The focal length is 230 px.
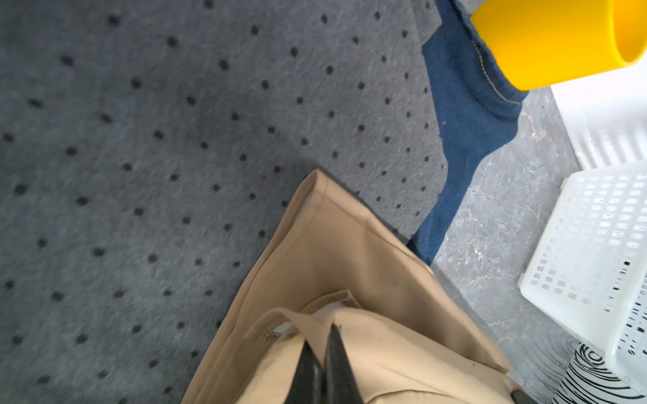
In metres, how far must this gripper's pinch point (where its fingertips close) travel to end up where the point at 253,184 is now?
0.081

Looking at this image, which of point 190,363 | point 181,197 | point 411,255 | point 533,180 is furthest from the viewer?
point 533,180

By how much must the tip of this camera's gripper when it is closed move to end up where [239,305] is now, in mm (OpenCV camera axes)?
(-53, 11, 49)

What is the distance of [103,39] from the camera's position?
9.0cm

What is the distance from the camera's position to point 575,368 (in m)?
0.524

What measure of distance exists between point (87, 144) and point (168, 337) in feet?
0.341

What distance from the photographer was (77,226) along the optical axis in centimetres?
10.2

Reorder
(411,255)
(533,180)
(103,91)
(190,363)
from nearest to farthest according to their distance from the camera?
(103,91) < (190,363) < (411,255) < (533,180)

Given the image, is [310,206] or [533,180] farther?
[533,180]

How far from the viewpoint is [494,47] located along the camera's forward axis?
0.600 ft

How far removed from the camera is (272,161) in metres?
0.134

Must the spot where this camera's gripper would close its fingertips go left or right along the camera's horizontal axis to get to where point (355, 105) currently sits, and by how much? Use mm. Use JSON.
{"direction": "right", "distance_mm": 21}

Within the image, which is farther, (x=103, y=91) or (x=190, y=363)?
(x=190, y=363)

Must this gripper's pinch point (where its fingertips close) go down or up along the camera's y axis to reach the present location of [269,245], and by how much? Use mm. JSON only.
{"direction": "up", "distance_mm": 25}

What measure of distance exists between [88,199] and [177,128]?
0.049 m

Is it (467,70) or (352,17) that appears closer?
(352,17)

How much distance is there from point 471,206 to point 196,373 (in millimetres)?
297

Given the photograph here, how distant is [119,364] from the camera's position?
12.2 cm

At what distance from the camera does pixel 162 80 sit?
0.102 meters

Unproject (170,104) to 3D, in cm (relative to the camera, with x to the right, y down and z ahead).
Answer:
(-7.1, -4.3, 10.6)

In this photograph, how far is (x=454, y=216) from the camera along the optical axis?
9.28 inches

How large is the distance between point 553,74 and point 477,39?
0.062 m

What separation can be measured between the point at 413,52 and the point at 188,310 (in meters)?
0.204

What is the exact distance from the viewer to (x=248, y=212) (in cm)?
13.5

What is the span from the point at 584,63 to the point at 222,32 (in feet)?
0.770

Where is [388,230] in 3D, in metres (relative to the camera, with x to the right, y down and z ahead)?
(0.052, 0.020, 0.174)

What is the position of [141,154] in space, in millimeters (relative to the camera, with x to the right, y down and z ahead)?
(-85, -22, 107)
